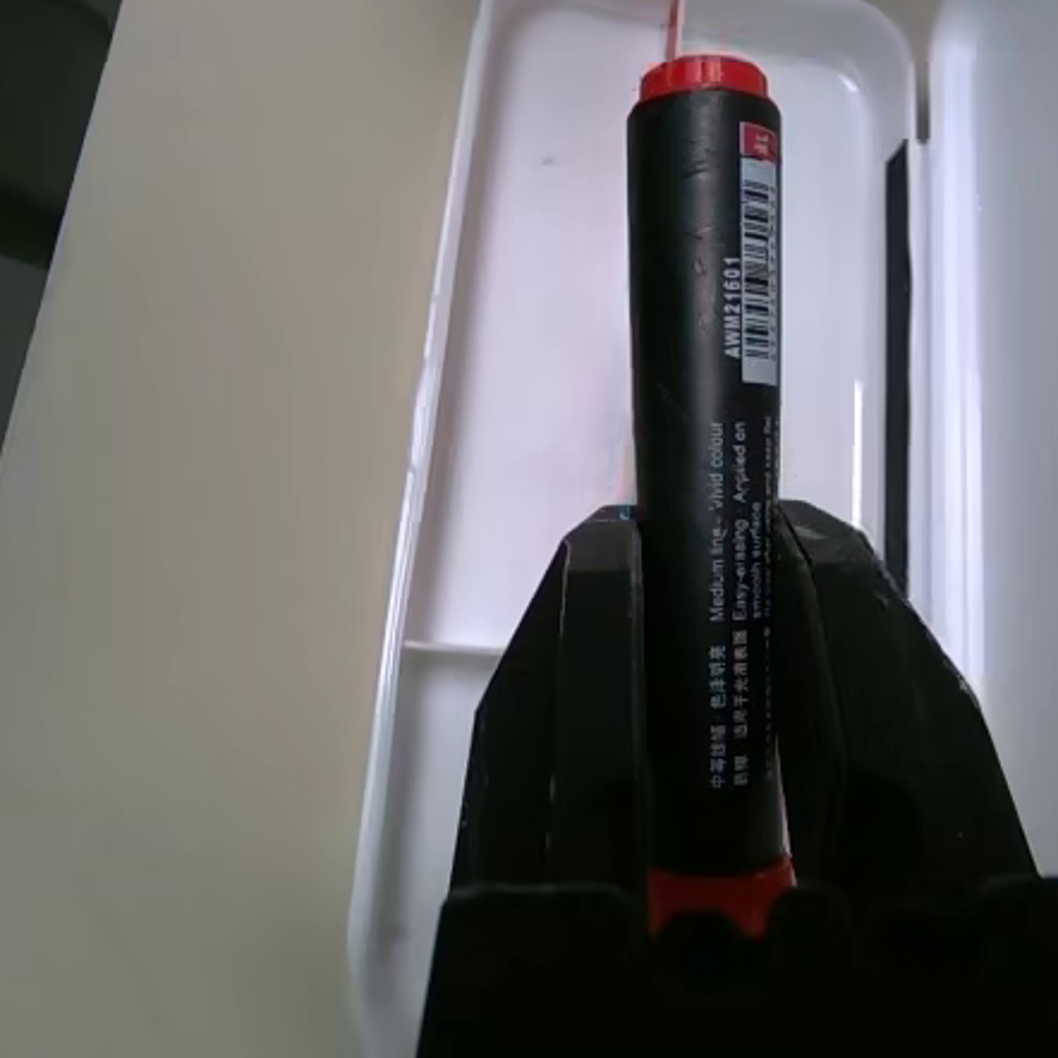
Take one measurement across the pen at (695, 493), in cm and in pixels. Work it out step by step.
Actual span ≈ 1.6 cm
Edge pixels: (637, 494), (776, 492)
Span in pixels = √((776 - 637)² + (494 - 492)²) = 139 px
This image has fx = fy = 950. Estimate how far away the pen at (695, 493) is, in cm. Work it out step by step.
Depth = focal length × actual span / span in pixels = 950 × 1.6 / 139 = 10.9 cm
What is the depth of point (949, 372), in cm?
17.1
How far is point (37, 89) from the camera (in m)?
0.322
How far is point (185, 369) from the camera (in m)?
0.160
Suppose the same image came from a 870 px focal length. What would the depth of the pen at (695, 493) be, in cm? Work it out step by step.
Depth = focal length × actual span / span in pixels = 870 × 1.6 / 139 = 10.0 cm
